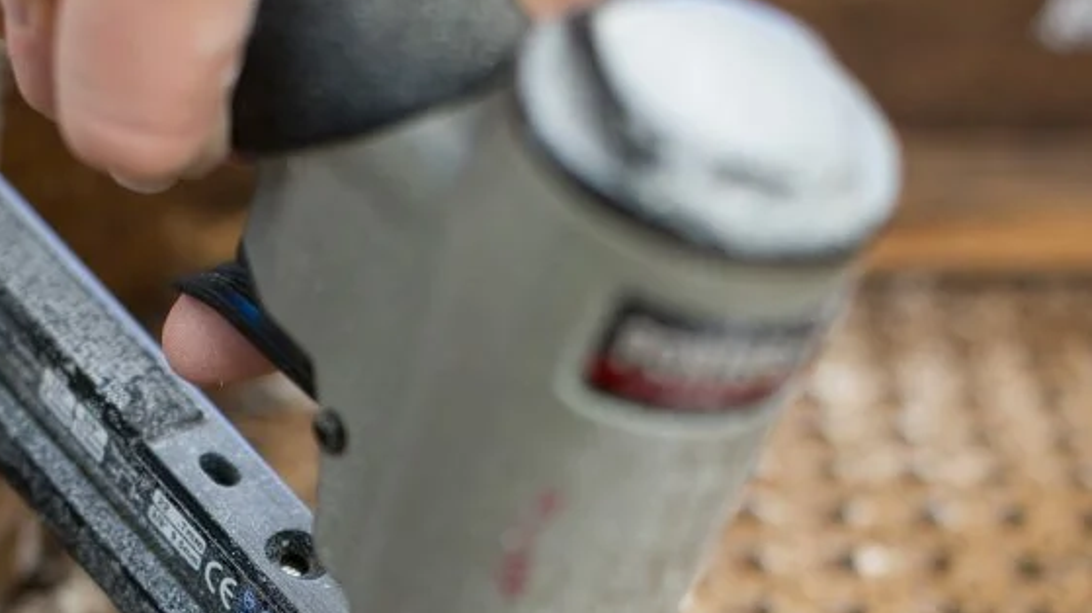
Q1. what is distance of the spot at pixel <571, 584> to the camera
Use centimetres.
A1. Around 43.6 centimetres

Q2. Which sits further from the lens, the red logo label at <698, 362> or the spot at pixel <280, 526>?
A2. The spot at pixel <280, 526>

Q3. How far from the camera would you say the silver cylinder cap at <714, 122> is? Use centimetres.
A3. Around 40.2 centimetres

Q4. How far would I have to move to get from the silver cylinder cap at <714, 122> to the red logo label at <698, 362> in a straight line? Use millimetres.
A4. Around 34 millimetres

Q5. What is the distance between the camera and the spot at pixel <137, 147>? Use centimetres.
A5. Around 46.2 centimetres

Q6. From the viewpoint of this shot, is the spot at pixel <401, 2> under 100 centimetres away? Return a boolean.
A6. True

